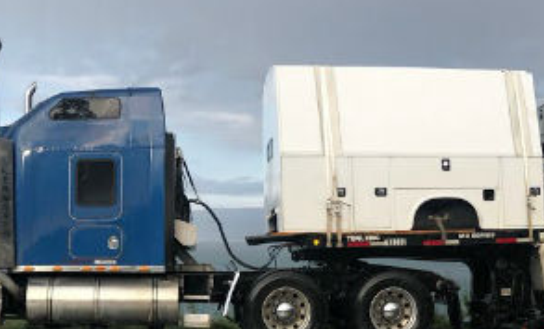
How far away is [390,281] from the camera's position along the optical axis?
1305 centimetres

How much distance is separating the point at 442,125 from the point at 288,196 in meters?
2.60

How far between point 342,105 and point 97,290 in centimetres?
450

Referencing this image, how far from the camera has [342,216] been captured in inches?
508

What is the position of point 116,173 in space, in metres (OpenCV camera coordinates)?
(-2.25, 0.13, 13.10)

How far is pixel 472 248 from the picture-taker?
536 inches

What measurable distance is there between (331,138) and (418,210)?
1743 mm

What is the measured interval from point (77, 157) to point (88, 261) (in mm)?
1517

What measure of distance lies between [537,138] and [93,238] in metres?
6.85

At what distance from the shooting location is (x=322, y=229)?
42.2ft

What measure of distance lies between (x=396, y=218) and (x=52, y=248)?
5.01 m

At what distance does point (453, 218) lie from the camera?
13342mm

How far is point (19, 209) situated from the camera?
13.2 meters

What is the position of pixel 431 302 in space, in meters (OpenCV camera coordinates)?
(2.41, 2.07, 13.26)

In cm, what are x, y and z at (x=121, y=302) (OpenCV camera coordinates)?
(-217, 200, 1310)

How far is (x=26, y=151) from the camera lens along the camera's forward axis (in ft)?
43.3

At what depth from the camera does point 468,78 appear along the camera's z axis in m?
13.5

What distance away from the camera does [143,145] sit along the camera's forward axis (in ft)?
43.0
